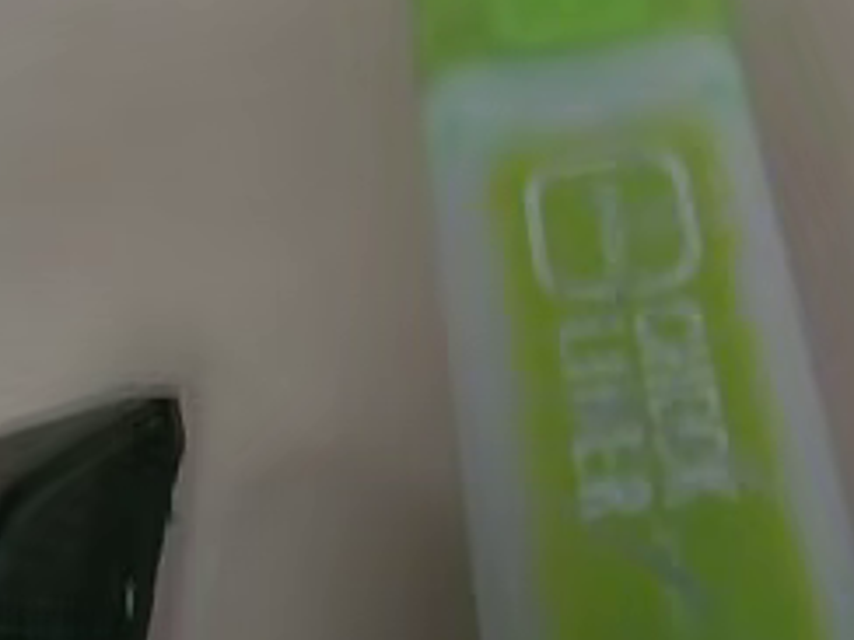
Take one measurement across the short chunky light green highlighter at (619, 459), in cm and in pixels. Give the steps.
Real size ≈ 2.2 cm
Edges: (463, 477), (828, 437)
Apparent size = sqrt((828 - 463)^2 + (477 - 437)^2) = 367 px
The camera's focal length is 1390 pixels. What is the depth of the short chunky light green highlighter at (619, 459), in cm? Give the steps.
Depth = focal length * real size / apparent size = 1390 * 2.2 / 367 = 8.3 cm
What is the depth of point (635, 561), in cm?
8.0
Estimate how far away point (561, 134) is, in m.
0.092
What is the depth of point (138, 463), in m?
0.089
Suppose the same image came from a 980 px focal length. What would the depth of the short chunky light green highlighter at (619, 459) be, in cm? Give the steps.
Depth = focal length * real size / apparent size = 980 * 2.2 / 367 = 5.9 cm
